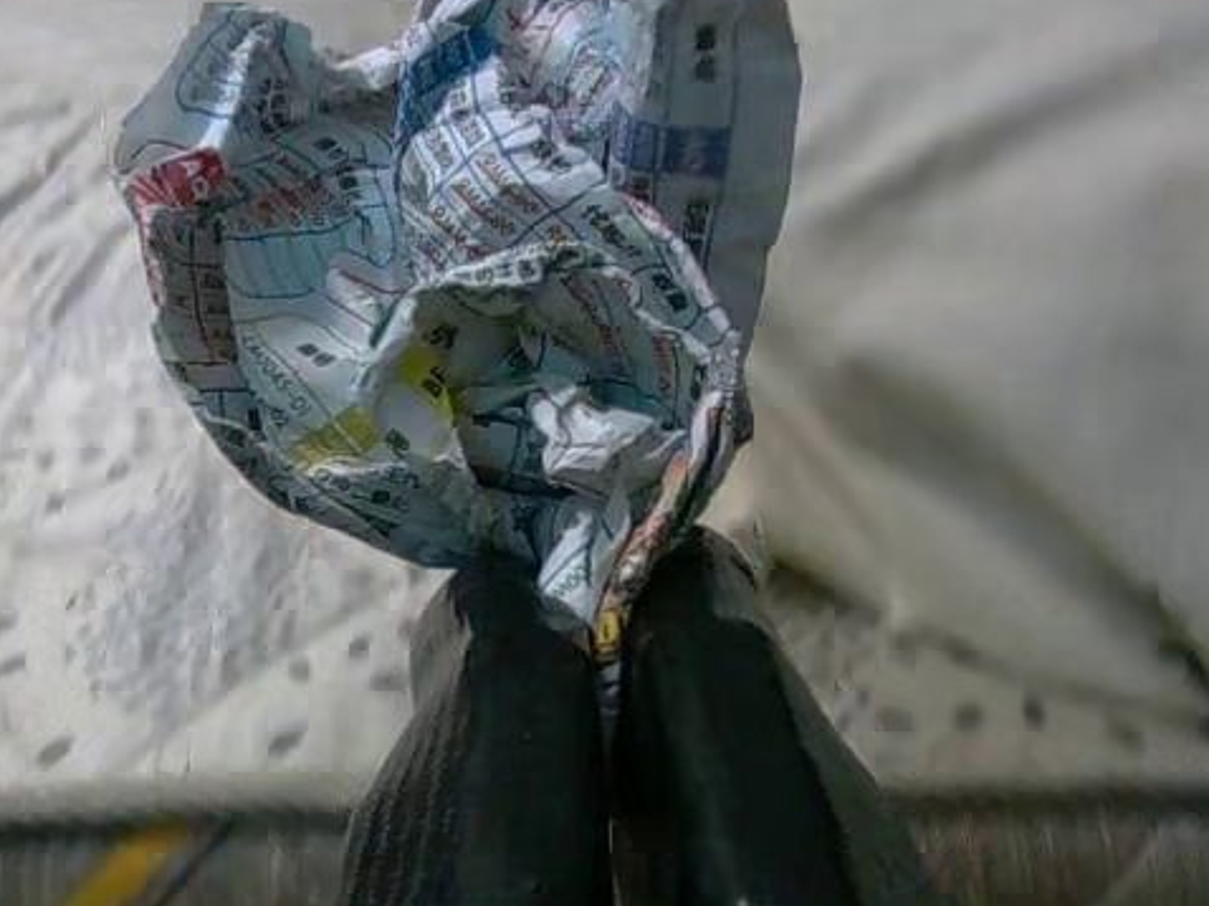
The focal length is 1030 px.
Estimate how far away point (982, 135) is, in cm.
22.6
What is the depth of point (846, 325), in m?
0.248
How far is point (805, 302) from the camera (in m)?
0.253
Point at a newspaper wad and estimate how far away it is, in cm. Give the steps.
Pixel: (456, 256)
Edge pixels: (134, 215), (754, 309)
Size in the image = sqrt((754 - 134)^2 + (309 - 215)^2) = 627 px
Real size ≈ 6.1 cm
Depth = focal length * real size / size in the image = 1030 * 6.1 / 627 = 10.0 cm
